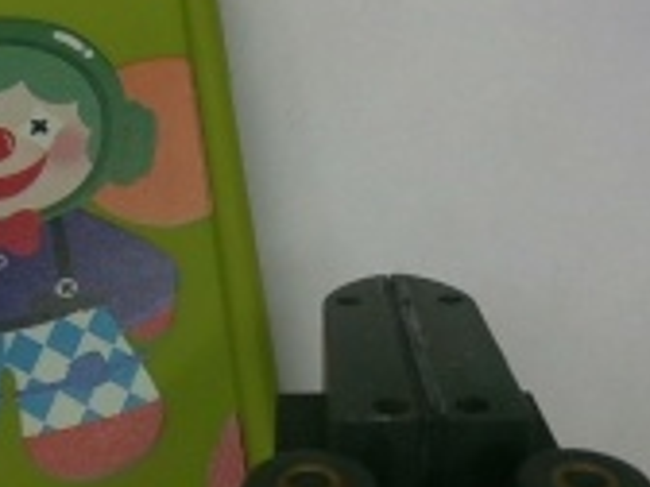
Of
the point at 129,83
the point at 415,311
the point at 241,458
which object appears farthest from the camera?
the point at 129,83

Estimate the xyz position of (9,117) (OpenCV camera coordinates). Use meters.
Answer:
(-0.051, -0.020, 0.135)

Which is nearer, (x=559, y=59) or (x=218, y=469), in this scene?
(x=218, y=469)

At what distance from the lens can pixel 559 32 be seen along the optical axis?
0.16m

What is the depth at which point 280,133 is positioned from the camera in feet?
0.49

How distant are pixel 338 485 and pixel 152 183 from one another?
0.08 m

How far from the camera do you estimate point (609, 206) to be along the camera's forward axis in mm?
145

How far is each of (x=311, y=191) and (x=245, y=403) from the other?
1.70 inches

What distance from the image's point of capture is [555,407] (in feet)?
0.43

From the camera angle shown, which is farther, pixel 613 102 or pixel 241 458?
pixel 613 102

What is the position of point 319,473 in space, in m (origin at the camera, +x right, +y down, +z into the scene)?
(0.000, 0.019, 0.067)

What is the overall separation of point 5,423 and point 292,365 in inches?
1.68

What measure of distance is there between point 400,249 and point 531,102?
39 mm

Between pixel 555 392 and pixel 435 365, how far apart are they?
5.7 cm

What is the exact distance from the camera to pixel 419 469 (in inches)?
2.86

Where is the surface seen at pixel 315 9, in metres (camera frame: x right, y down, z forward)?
(-0.002, -0.044, 0.161)

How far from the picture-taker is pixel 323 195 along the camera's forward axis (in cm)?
14.4

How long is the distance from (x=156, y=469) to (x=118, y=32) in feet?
0.24

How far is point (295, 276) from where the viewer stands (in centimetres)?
13.8

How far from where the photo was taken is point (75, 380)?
0.12 m

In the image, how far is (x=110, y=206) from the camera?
12.9cm

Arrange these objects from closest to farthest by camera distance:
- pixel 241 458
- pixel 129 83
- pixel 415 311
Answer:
1. pixel 415 311
2. pixel 241 458
3. pixel 129 83

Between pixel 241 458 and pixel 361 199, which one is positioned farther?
pixel 361 199
